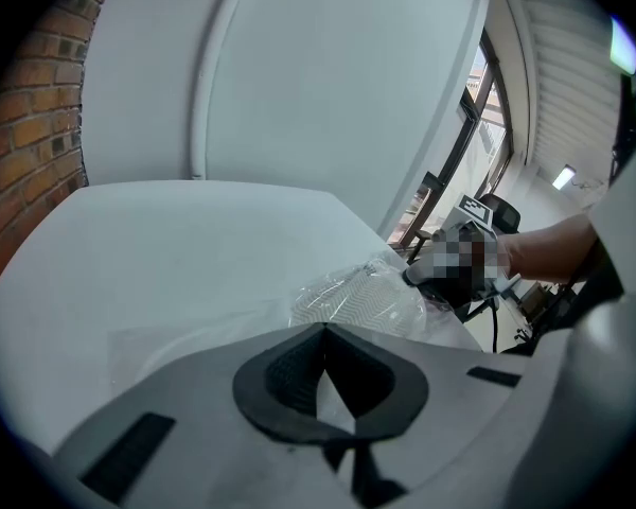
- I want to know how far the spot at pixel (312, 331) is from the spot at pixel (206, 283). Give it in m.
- Looks like 0.133 m.
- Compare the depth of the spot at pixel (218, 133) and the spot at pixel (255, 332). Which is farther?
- The spot at pixel (218, 133) is further away.
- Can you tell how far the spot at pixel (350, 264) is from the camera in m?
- 0.261 m or so.
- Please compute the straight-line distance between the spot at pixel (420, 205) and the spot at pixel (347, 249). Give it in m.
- They're about 1.832 m apart.
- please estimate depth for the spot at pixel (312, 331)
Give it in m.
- Close to 0.097 m.
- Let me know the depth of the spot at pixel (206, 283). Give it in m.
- Roughly 0.155 m from the viewpoint.
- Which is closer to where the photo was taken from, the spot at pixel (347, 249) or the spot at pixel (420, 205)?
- The spot at pixel (347, 249), by the look of it.
